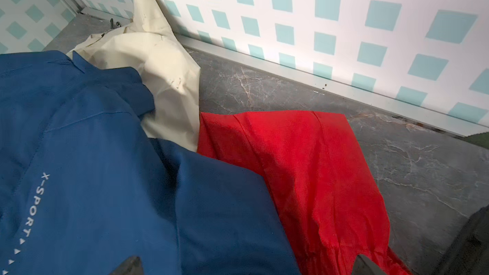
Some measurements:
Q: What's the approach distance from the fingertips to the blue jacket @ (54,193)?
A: About 11.0 cm
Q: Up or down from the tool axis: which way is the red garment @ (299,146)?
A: Down
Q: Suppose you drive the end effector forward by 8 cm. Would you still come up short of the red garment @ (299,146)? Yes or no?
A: Yes
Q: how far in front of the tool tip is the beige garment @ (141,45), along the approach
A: About 35.4 cm
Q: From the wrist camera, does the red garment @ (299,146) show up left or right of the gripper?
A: Right
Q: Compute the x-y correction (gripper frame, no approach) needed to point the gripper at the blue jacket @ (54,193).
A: Left: 18.3 cm, down: 4.8 cm
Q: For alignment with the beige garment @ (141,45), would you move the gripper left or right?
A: Left
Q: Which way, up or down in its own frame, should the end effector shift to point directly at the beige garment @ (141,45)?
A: Up
